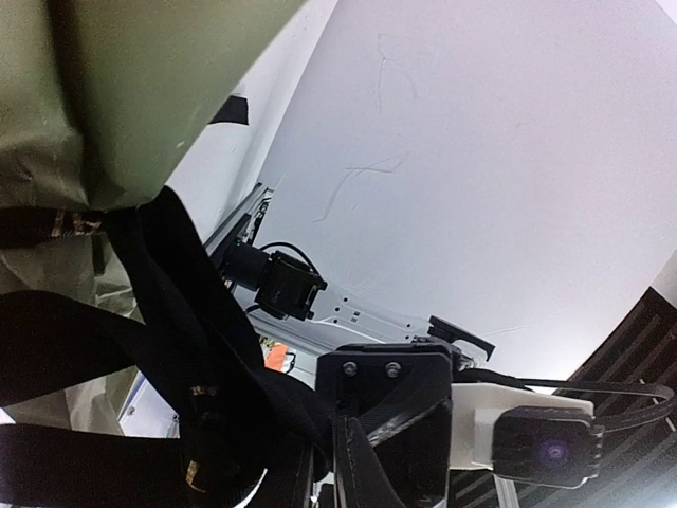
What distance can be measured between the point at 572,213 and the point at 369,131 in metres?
0.44

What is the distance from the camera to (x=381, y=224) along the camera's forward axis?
0.68m

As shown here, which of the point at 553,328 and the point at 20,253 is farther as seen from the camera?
the point at 553,328

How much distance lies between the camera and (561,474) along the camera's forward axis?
0.12 metres

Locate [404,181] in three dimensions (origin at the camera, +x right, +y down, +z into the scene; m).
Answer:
(0.136, -0.119, 0.636)

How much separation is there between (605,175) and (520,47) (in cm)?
30.9

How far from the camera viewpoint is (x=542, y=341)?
0.75 m

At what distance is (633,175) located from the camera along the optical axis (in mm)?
556

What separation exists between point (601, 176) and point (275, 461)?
0.77m

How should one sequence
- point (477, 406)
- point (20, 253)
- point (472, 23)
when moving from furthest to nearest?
1. point (472, 23)
2. point (477, 406)
3. point (20, 253)

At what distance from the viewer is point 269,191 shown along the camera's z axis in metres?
0.67

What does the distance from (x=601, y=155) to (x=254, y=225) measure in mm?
695

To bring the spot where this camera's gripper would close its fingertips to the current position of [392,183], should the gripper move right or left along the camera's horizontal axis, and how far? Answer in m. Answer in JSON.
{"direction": "right", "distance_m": 0.115}

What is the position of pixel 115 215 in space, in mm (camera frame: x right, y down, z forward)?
(-54, -8, 80)

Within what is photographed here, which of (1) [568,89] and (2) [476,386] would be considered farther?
(1) [568,89]

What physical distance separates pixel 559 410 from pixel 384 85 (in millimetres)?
557

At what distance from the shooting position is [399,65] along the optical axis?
54.8cm

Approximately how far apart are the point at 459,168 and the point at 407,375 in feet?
1.78

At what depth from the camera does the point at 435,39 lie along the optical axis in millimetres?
521

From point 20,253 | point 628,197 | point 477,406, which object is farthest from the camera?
point 628,197

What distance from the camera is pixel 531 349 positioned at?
76.5 centimetres

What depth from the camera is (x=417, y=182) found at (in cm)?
63.4

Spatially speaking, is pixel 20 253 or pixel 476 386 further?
pixel 476 386

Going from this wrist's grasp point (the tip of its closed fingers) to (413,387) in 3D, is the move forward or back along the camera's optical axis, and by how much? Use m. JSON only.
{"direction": "forward", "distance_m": 0.046}

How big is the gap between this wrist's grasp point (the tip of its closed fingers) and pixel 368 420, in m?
0.03

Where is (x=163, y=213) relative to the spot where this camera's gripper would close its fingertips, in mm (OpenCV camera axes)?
(-47, -61, 1)

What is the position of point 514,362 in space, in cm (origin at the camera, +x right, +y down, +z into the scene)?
(46.2, 28.7, 78.9)
